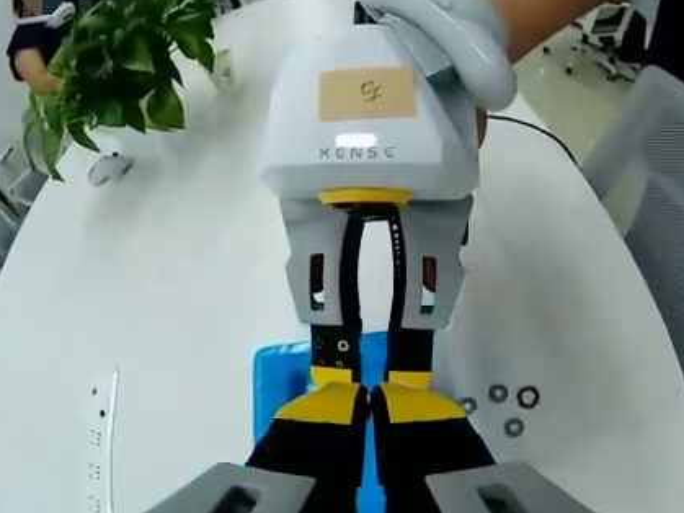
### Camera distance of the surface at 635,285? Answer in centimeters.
24.1 centimetres

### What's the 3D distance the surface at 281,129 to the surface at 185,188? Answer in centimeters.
45.2 centimetres

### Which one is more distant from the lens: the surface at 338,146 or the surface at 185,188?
the surface at 185,188

